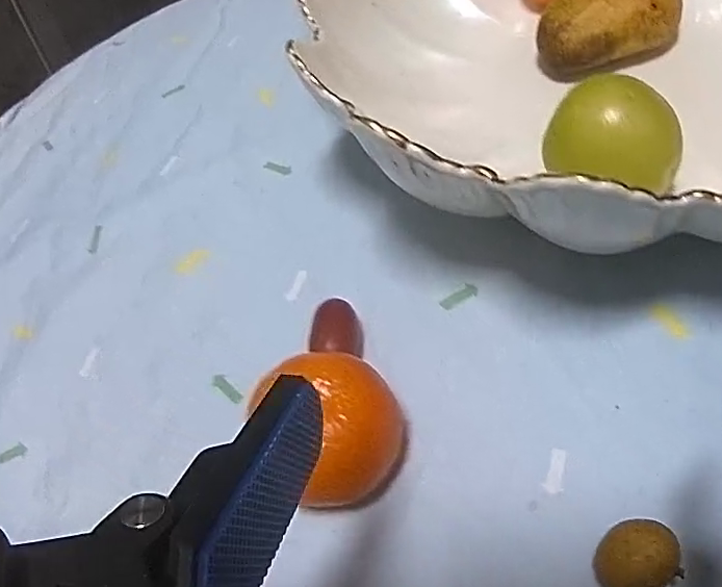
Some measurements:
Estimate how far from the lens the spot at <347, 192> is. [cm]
26.9 cm

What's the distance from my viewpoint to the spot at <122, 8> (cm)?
48.9 cm

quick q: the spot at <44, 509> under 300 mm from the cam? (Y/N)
Y

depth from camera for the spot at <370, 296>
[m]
0.233 m

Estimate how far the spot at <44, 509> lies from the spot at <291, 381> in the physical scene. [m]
0.162 m

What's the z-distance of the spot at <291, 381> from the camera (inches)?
4.5 in

